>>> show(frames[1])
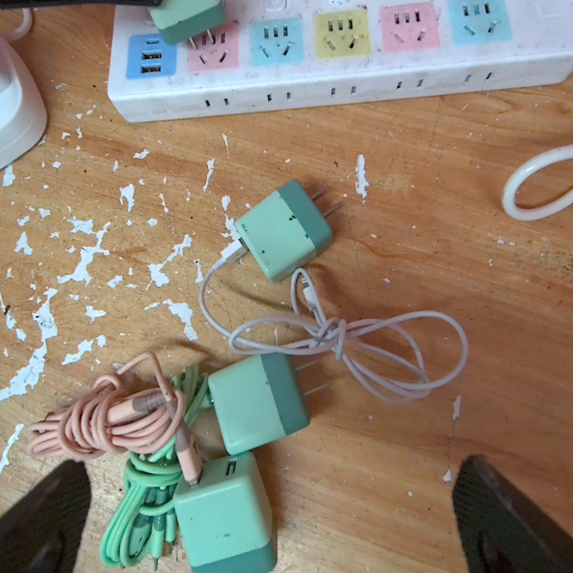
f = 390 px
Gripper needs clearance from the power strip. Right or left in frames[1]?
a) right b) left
b) left

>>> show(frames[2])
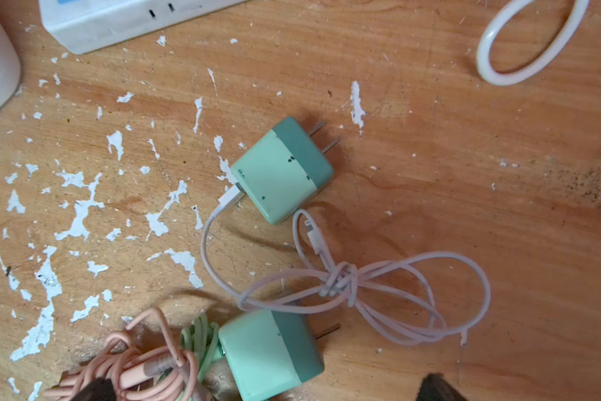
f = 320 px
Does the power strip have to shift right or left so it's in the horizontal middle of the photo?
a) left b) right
b) right

